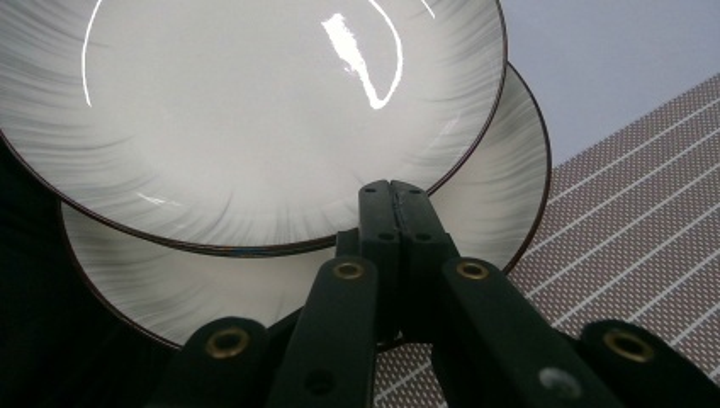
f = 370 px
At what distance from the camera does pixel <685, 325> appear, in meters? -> 0.131
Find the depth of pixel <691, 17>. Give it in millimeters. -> 232
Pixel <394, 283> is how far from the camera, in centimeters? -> 8.0
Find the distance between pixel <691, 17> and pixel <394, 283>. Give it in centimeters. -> 28.7
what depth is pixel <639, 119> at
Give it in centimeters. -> 18.5
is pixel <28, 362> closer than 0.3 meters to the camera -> yes
